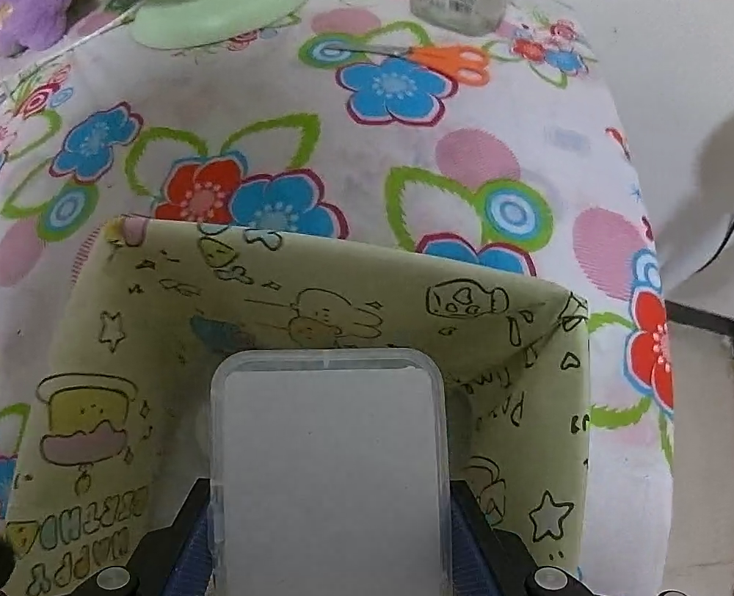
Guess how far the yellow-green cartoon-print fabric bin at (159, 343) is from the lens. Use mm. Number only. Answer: 161
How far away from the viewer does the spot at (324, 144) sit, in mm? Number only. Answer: 271
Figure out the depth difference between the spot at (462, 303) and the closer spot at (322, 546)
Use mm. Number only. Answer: 38
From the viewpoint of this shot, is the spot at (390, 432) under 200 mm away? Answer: Yes.
